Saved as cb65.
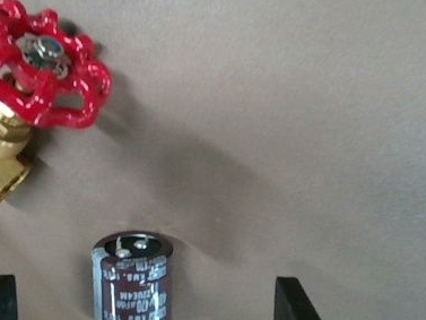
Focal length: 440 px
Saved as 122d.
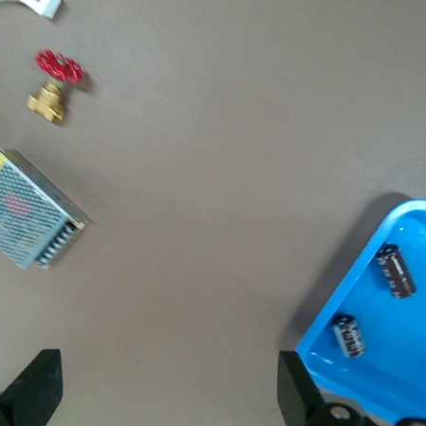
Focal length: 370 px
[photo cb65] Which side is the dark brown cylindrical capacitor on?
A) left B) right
A
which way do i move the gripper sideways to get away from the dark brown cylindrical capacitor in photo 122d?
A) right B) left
B
